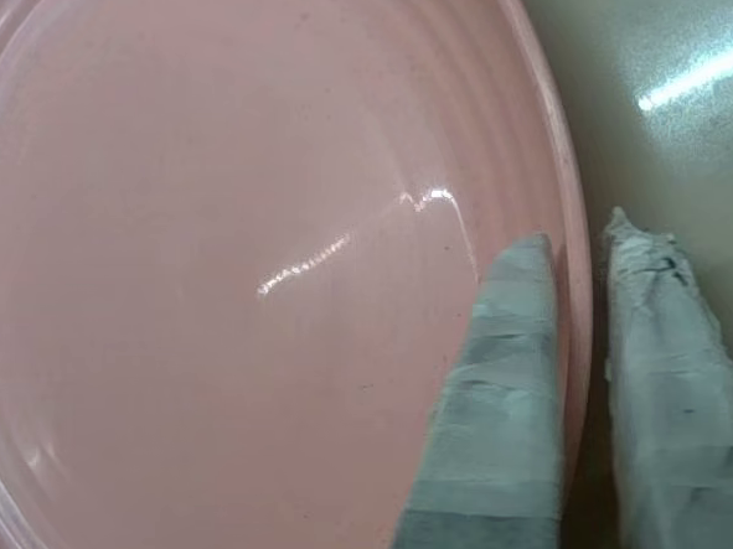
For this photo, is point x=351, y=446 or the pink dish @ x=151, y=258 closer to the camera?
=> Point x=351, y=446
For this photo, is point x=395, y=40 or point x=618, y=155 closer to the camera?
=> Point x=618, y=155
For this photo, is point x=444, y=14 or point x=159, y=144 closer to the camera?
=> Point x=444, y=14
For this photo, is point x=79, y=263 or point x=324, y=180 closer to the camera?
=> Point x=324, y=180
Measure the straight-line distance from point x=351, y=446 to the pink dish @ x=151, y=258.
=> 2.5 inches
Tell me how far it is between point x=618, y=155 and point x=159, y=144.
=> 4.1 inches
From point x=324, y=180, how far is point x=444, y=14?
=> 1.6 inches
